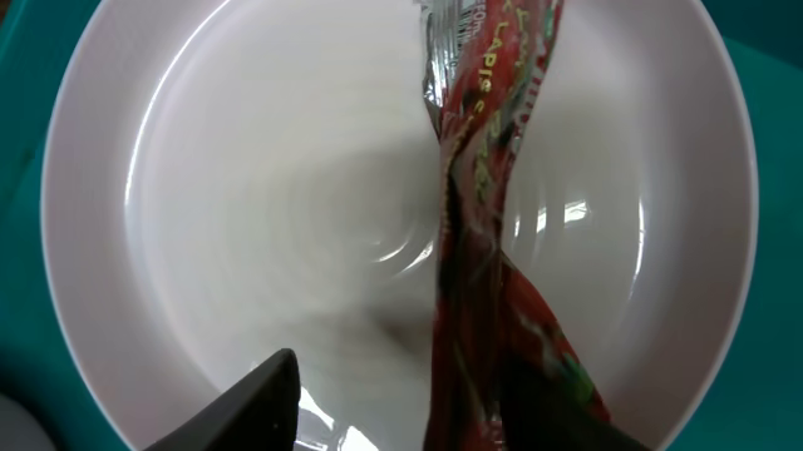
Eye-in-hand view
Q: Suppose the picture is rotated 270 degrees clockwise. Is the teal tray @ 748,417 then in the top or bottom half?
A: Top.
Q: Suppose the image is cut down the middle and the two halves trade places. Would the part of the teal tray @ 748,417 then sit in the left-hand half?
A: Yes.
